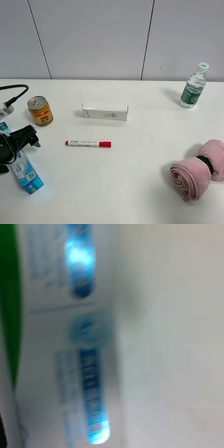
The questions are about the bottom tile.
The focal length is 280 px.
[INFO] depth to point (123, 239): 13.9 cm
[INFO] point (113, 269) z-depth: 14.0 cm
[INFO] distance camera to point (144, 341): 15.4 cm
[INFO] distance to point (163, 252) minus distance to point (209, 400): -2.8 cm
